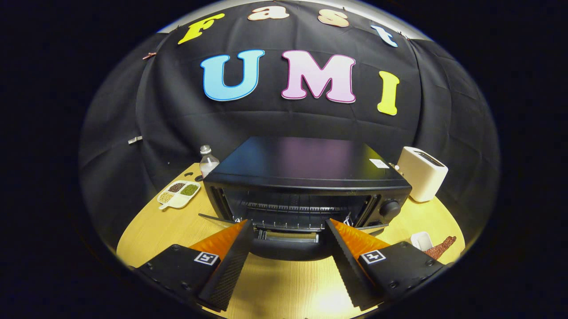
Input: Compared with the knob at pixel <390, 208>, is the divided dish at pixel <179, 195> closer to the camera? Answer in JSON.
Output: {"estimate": false}
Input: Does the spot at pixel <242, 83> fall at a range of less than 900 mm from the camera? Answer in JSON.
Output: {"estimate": true}
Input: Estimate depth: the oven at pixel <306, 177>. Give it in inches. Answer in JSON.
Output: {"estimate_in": 7.6}
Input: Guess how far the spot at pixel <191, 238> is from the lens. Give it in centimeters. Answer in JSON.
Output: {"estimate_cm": 24.6}
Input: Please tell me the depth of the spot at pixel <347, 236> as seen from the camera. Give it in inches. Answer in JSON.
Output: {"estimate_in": 4.1}
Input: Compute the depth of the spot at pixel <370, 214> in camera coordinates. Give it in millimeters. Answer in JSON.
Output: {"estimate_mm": 197}
